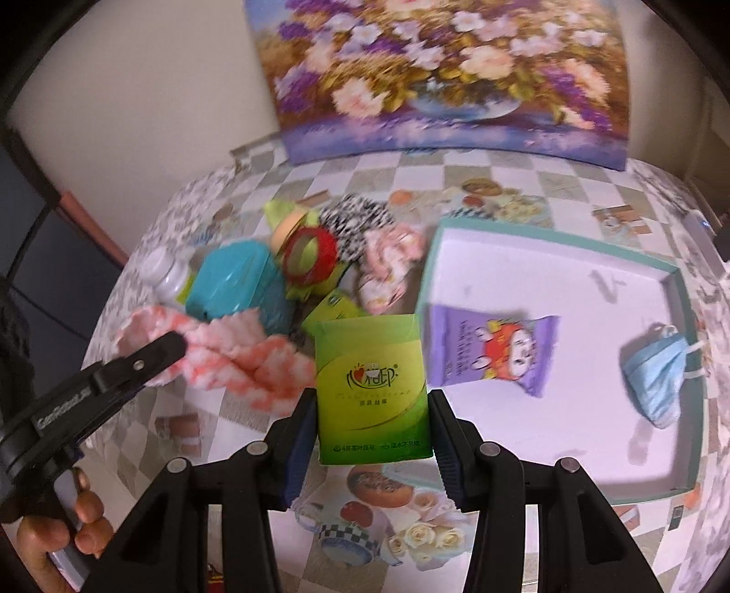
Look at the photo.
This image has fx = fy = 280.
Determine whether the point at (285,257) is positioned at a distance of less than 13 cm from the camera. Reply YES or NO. NO
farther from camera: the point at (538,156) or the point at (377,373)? the point at (538,156)
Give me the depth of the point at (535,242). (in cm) 23.6 cm
